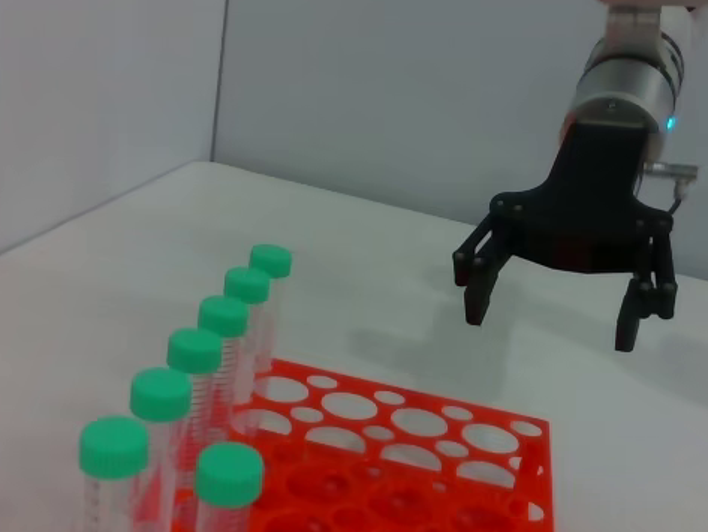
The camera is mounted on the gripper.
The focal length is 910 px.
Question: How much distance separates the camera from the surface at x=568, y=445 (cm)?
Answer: approx. 56.2 cm

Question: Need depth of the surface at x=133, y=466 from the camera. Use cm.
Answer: approx. 28.5 cm

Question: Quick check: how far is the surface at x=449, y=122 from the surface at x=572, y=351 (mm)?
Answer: approx. 312 mm

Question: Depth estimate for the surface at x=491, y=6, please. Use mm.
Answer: approx. 869 mm

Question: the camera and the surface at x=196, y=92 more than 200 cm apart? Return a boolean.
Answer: false

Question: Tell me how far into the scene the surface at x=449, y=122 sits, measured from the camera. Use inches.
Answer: approx. 36.0 in

